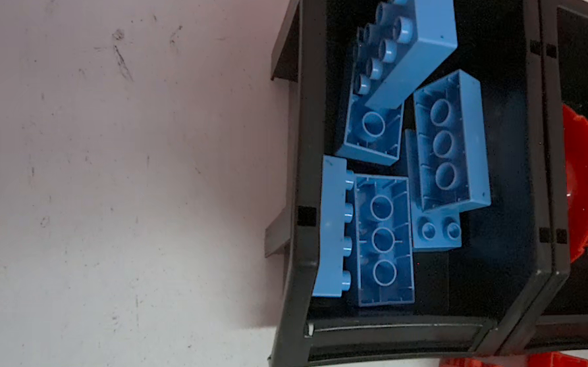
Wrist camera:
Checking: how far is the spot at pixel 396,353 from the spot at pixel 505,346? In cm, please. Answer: They're about 6 centimetres apart.
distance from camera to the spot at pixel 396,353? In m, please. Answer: About 0.21 metres from the camera.
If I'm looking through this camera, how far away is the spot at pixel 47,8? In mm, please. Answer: It's roughly 247 millimetres from the lens.
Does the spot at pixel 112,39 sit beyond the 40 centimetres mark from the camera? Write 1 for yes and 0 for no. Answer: 0
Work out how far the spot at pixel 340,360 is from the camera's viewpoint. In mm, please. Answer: 203 millimetres.
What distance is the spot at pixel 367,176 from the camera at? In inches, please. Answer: 9 inches.
